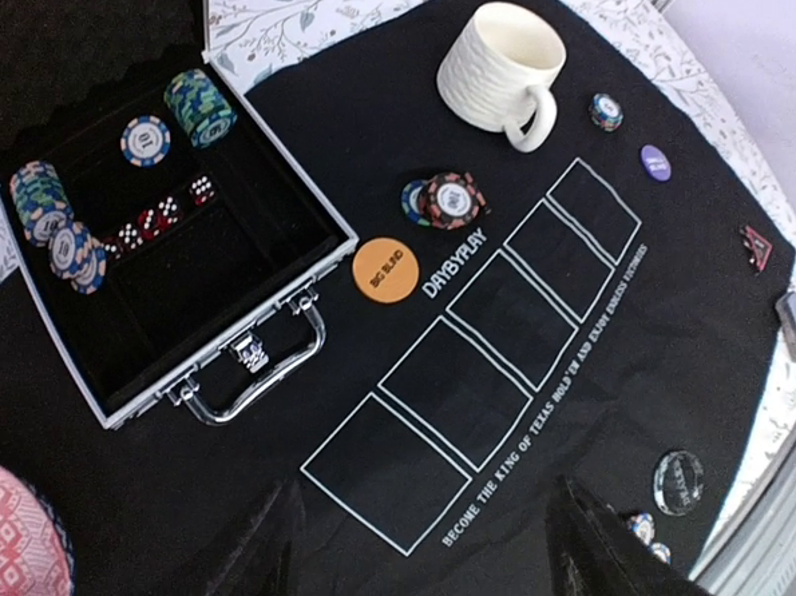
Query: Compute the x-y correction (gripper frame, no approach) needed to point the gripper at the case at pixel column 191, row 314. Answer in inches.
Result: Left: 6.1 in and down: 2.2 in
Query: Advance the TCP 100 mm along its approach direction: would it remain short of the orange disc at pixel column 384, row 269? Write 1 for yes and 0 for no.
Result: 1
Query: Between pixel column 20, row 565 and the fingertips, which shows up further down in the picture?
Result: Pixel column 20, row 565
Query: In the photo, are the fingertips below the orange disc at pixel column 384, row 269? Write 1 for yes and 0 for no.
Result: 1
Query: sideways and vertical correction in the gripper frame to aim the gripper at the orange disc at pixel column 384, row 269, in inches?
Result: Left: 1.2 in and down: 2.1 in
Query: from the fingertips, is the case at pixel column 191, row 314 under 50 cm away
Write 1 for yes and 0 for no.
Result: 1
